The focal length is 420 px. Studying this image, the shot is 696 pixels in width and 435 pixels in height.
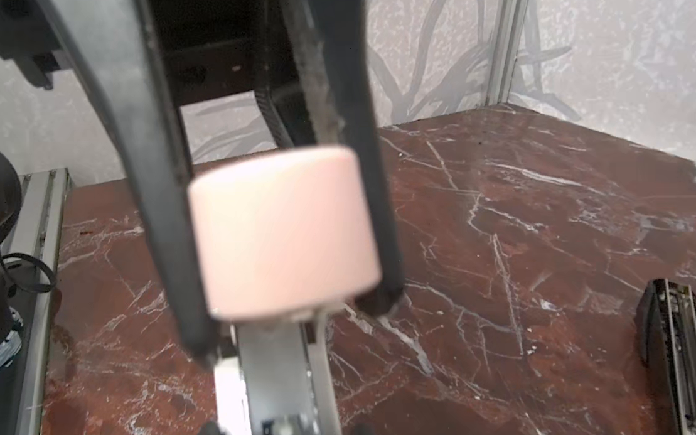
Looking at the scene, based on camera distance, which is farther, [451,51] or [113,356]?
[451,51]

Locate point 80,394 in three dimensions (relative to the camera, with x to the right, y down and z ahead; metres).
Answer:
(-0.168, 0.104, 0.247)

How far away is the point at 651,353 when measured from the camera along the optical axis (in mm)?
296

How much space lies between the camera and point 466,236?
41.8 cm

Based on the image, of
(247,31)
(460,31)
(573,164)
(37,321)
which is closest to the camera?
(247,31)

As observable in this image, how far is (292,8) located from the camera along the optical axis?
0.212 ft

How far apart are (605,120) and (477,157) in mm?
248

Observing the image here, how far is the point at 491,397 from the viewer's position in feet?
0.895

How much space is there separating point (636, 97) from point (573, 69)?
0.322 feet

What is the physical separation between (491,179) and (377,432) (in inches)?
13.72

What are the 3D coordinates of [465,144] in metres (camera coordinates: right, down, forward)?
(0.155, -0.094, 0.612)

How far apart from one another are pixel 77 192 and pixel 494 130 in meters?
0.577

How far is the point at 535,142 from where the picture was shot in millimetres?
622

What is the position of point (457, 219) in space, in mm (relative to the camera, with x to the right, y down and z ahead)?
(104, 1, 444)

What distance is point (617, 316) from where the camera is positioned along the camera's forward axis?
0.341 metres

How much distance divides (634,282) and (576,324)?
8.1 cm

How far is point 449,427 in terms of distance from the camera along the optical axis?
25.3 cm

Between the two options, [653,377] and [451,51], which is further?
[451,51]

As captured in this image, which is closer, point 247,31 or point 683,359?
point 247,31

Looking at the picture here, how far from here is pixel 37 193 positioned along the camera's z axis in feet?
1.494

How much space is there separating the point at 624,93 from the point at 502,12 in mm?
226

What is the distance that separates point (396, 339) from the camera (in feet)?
0.999

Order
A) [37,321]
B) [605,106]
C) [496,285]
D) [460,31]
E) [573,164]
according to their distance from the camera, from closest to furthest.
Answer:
1. [37,321]
2. [496,285]
3. [573,164]
4. [605,106]
5. [460,31]
